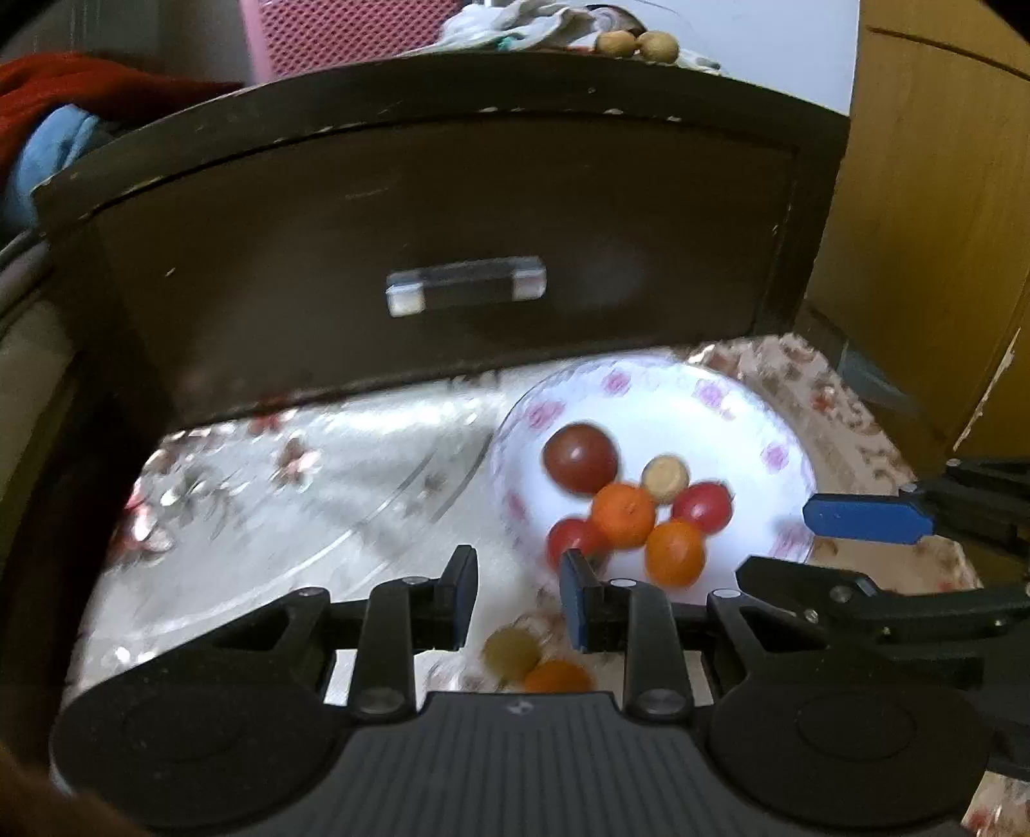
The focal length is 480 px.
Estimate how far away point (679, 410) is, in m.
0.293
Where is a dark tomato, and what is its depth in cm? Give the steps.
Pixel: (580, 457)
Edges: (560, 429), (601, 487)
Apparent span = sqrt((601 - 560)**2 + (487 - 429)**2) = 71 px
Physical span ~ 3.6 cm
Distance = focal length * physical span / apparent span = 480 * 3.6 / 71 = 24.3 cm
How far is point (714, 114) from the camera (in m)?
0.213
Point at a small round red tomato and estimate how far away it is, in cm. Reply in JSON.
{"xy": [706, 504], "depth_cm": 22.7}
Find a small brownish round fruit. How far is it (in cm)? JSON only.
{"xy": [617, 44], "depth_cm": 21.6}
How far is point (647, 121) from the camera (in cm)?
21.6
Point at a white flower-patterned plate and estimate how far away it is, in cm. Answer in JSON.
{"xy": [656, 405], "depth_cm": 29.6}
